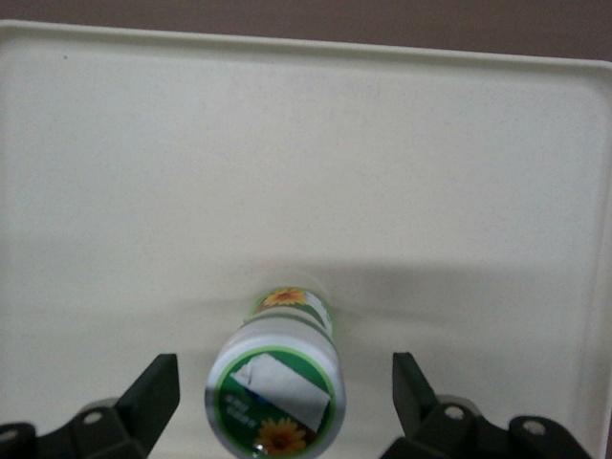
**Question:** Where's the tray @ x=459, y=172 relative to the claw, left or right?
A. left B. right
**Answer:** B

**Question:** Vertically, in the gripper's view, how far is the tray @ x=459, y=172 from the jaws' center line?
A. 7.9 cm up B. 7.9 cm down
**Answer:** A

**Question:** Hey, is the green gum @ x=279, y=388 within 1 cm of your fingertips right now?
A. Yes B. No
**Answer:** B

